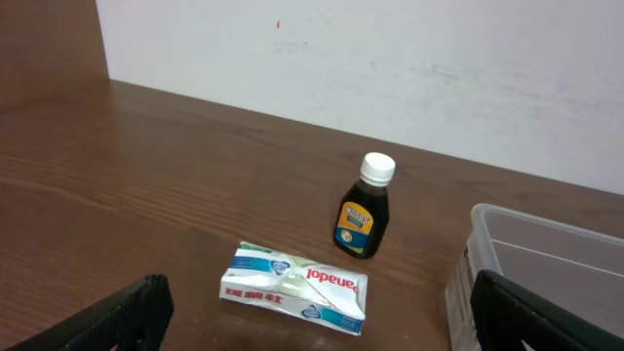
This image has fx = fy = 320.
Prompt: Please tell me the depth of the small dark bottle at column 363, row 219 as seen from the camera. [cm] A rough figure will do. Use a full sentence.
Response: The small dark bottle at column 363, row 219 sits 31 centimeters from the camera.

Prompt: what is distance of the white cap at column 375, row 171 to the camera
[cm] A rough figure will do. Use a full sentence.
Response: The white cap at column 375, row 171 sits 29 centimeters from the camera.

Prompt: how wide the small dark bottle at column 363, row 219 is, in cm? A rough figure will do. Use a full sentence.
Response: The real-world width of the small dark bottle at column 363, row 219 is close to 5 centimeters.

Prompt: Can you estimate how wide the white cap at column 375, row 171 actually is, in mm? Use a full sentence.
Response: To fit around the white cap at column 375, row 171, the fingers should spread 29 millimeters.

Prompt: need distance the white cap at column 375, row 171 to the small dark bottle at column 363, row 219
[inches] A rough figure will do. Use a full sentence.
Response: The distance from the white cap at column 375, row 171 to the small dark bottle at column 363, row 219 is 2 inches.

